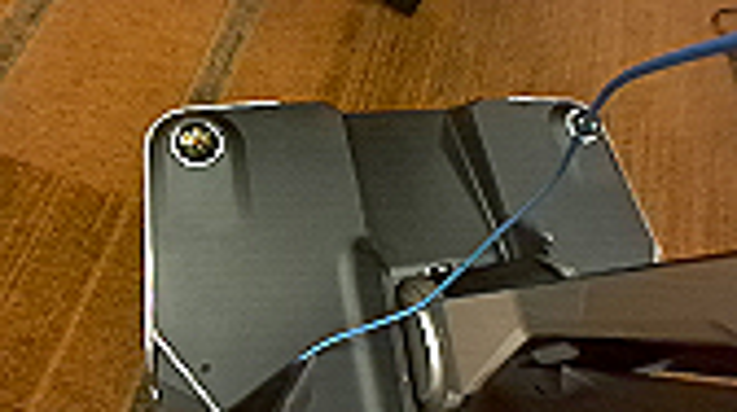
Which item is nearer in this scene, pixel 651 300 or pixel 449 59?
pixel 651 300

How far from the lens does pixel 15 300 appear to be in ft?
1.97

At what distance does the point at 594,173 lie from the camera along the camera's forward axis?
1.932 feet

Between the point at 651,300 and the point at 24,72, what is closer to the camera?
the point at 651,300

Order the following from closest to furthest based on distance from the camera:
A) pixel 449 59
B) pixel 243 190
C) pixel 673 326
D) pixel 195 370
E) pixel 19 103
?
pixel 673 326 < pixel 195 370 < pixel 243 190 < pixel 19 103 < pixel 449 59

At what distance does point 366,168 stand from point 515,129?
232 millimetres

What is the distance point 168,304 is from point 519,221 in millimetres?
419

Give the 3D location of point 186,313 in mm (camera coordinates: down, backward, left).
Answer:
(104, -385, 176)

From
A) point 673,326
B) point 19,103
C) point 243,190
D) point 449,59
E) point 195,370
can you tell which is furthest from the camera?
point 449,59

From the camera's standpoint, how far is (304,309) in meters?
0.40

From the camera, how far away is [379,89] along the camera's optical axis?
0.84 m

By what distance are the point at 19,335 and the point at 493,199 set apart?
2.352 ft

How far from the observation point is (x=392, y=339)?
39.4cm

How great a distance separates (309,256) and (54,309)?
481 millimetres

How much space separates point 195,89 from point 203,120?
1.234 feet

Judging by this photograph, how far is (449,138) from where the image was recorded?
58.3 centimetres

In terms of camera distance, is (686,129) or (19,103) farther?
(686,129)

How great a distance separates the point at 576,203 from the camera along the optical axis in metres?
0.56

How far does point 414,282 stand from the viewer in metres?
0.38

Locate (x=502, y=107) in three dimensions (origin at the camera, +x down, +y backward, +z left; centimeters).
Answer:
(-14.6, -58.6, -19.7)

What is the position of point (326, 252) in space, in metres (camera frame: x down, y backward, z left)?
(0.049, -0.429, 0.045)

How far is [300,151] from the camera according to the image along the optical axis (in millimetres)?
469

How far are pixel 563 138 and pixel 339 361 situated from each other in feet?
1.50
